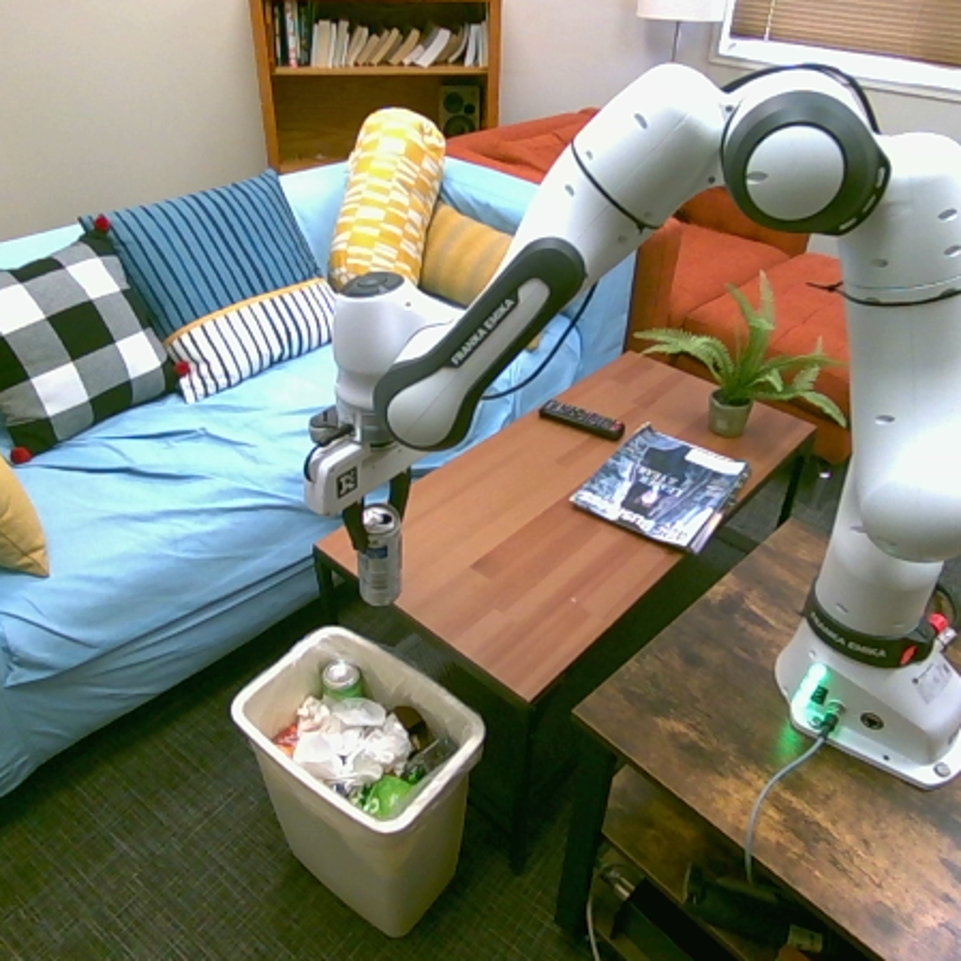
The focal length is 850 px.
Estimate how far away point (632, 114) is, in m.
0.701
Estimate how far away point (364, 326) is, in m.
0.866
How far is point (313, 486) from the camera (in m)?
0.937
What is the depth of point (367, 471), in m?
0.977
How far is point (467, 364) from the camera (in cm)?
78.4
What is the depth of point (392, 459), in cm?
100.7
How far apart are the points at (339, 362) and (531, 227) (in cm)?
26.7
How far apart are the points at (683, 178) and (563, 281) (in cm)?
13.0
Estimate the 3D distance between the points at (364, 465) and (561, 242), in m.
0.368
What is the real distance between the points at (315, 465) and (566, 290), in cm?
34.6
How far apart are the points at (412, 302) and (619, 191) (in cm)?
25.3
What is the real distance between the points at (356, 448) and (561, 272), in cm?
33.1
